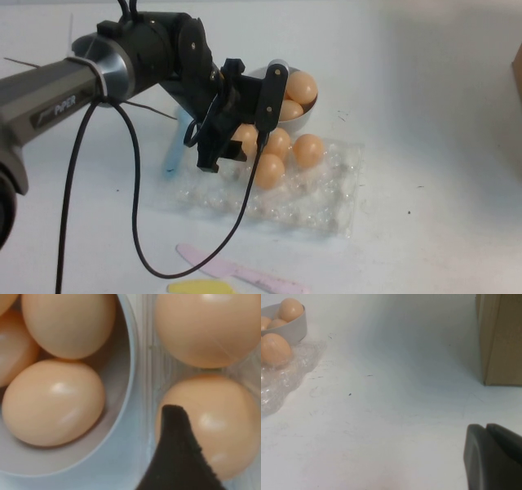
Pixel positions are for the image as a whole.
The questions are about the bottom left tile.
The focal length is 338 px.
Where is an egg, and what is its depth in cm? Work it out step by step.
Pixel: (210, 426)
Endpoints: (164, 395), (259, 448)
Apparent size = √((259 - 164)² + (448 - 395)²) = 109 px
True size ≈ 4.5 cm
Distance = focal length · true size / apparent size = 338 · 4.5 / 109 = 14.0 cm
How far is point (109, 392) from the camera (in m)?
0.191
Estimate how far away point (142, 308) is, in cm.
19.2
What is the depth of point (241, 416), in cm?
13.8
